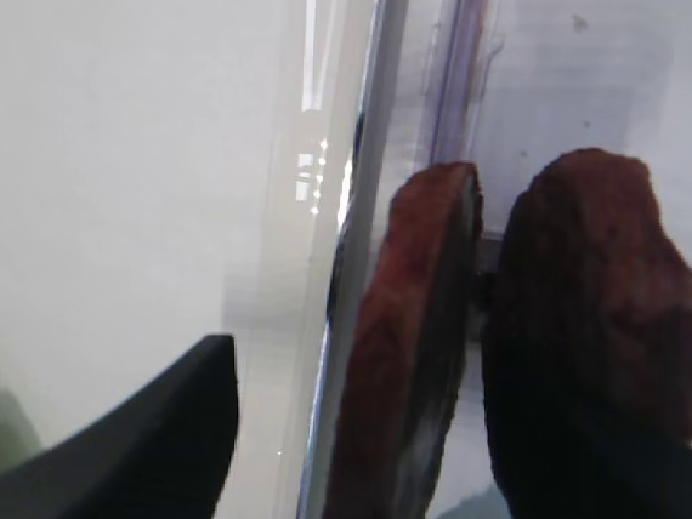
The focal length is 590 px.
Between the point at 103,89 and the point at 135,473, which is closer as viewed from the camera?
the point at 135,473

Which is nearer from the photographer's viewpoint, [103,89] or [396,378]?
[396,378]

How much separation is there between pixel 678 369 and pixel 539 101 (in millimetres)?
108

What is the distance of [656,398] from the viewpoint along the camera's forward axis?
9.1 centimetres

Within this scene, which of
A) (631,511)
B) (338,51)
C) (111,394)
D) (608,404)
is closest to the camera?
(631,511)

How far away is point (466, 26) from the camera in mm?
174

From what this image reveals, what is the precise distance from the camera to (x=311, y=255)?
0.185 metres

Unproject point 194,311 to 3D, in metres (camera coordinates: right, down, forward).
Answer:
(-0.048, 0.016, 0.190)

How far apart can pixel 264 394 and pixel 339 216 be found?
0.209 feet

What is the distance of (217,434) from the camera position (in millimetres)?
109

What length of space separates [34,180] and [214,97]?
60 mm

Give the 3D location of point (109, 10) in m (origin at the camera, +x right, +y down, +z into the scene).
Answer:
(-0.068, -0.072, 0.173)

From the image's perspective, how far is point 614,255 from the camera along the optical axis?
3.92 inches

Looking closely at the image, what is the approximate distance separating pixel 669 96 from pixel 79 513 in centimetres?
18.4

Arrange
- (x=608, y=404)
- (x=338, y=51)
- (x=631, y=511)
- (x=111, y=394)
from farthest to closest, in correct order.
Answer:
1. (x=111, y=394)
2. (x=338, y=51)
3. (x=608, y=404)
4. (x=631, y=511)

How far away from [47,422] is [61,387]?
13mm

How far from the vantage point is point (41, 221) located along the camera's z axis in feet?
0.610

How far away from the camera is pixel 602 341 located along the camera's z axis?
96mm

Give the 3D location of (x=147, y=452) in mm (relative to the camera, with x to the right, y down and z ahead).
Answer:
(-25, 25, 78)

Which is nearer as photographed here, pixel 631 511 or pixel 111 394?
pixel 631 511

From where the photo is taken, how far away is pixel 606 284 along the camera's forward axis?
97 mm

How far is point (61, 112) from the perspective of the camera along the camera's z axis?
0.589 feet

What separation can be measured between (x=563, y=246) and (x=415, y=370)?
0.043 metres
